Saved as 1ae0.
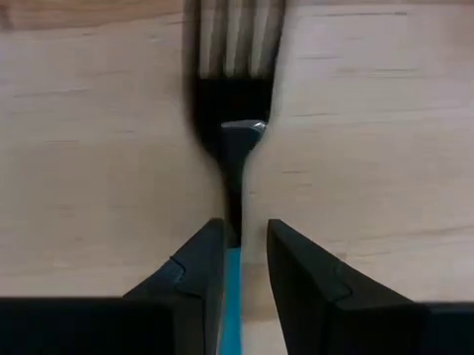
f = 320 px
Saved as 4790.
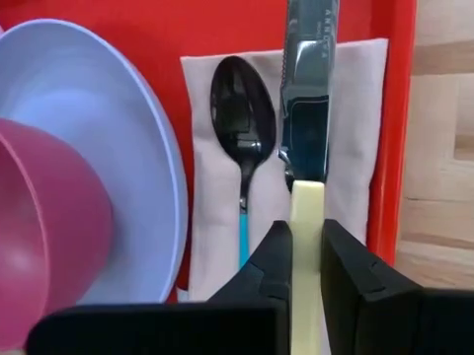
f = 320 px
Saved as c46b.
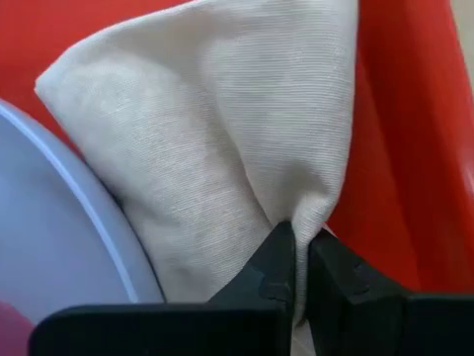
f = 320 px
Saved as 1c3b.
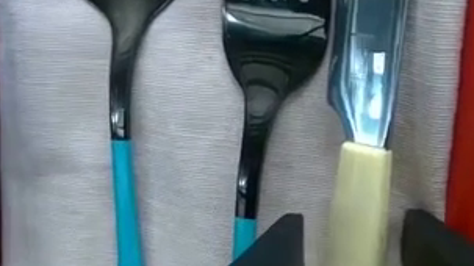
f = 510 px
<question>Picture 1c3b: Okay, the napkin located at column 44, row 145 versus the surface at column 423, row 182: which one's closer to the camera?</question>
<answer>surface at column 423, row 182</answer>
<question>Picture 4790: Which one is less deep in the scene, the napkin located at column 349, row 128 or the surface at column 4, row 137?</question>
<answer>napkin located at column 349, row 128</answer>
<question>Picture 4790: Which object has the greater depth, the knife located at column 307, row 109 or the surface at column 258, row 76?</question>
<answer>surface at column 258, row 76</answer>
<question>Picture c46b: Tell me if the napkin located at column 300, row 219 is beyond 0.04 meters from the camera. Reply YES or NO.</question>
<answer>YES</answer>
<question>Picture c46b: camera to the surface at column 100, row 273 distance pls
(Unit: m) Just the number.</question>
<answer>0.136</answer>
